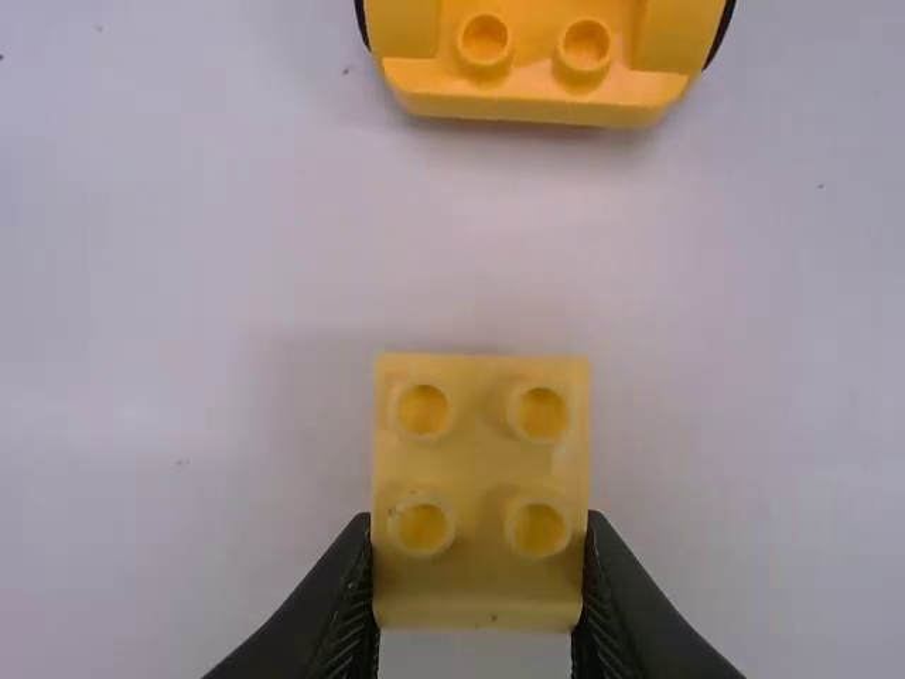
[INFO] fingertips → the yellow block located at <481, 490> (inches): 0.7
